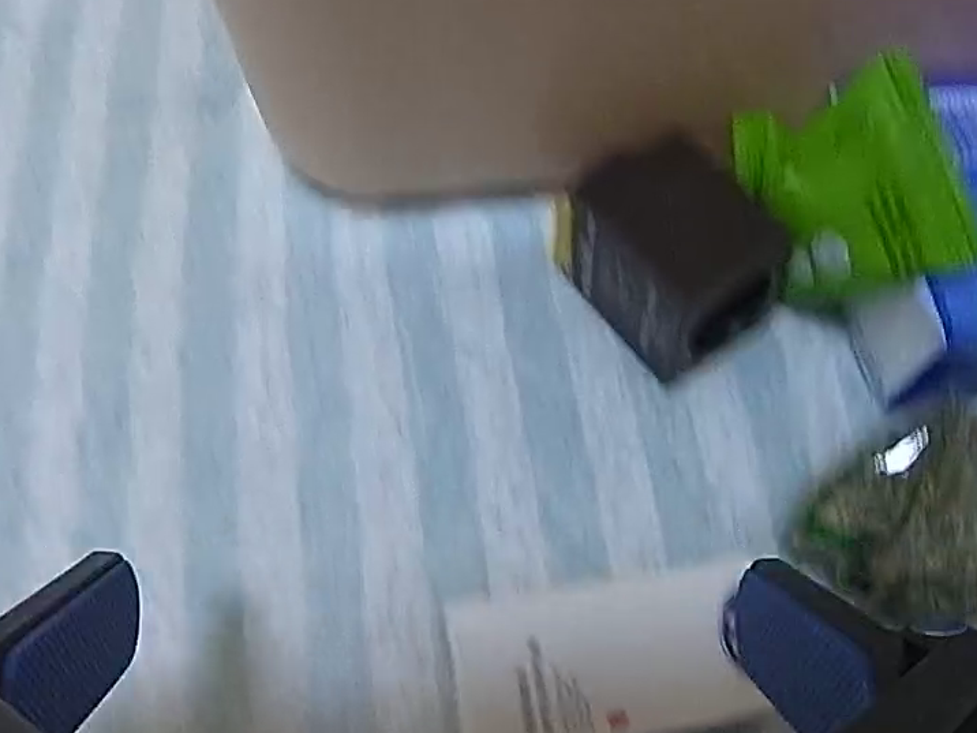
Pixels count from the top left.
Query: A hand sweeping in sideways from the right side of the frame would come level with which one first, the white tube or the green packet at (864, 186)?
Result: the green packet
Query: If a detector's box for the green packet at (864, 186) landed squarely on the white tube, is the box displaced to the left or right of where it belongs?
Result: left
